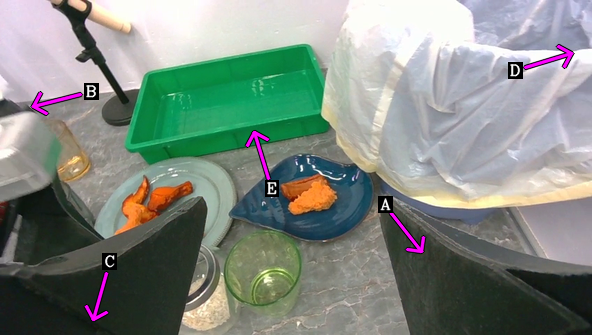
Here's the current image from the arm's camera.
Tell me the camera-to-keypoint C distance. Approximately 6.8 cm.
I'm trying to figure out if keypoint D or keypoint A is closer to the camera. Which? Keypoint A sits closer.
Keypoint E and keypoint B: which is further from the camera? I think keypoint B.
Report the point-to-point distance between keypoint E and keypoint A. They're about 45.6 cm apart.
